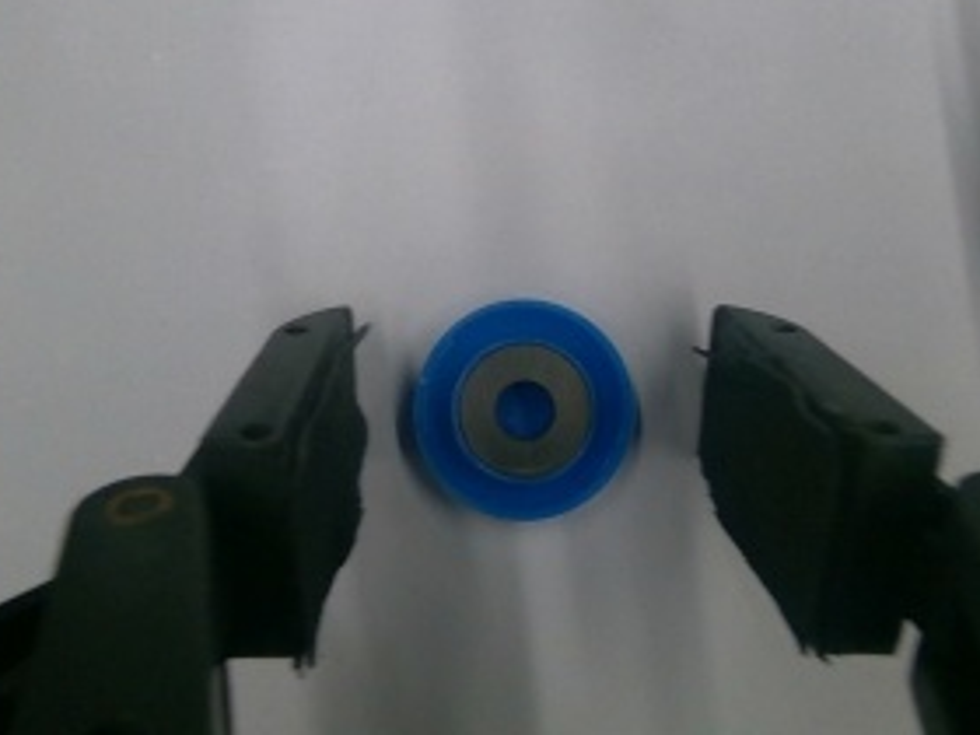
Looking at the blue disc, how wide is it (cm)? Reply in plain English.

I'd say 2.9 cm.

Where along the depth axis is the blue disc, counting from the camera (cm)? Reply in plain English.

10.2 cm, roughly.

